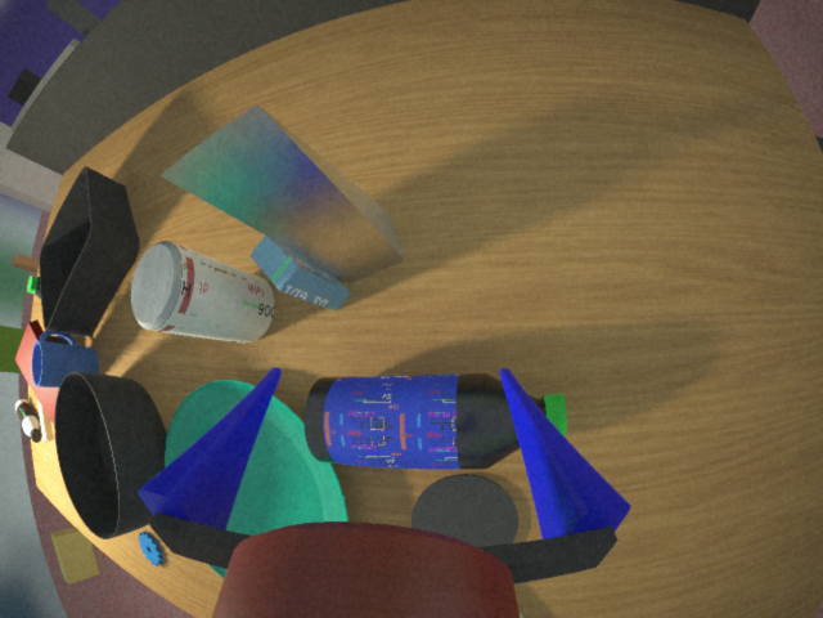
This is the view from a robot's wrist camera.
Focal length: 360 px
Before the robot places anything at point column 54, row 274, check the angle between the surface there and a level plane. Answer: 90°.
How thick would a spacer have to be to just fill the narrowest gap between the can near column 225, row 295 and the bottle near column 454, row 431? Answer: 3.4 inches.
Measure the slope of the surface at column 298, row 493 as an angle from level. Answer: 0°.
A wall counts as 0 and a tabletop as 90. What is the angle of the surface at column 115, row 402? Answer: 1°.
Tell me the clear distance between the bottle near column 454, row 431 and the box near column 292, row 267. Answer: 2.2 inches.
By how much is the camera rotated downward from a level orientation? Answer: 73°.
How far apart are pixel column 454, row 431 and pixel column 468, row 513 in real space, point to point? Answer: 3.9 inches.
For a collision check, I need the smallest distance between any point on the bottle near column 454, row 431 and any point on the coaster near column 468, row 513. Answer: 0.9 inches.
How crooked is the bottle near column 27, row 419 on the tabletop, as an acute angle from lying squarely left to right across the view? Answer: 18°.
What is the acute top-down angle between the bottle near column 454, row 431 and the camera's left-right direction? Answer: 2°.
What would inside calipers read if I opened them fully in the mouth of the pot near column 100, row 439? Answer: 8.1 inches.
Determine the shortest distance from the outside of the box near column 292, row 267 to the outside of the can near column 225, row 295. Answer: 1.4 inches.
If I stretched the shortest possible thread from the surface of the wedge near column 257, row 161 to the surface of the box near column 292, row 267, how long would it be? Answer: 0.2 inches.
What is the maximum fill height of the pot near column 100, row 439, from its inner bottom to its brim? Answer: 3.1 inches.
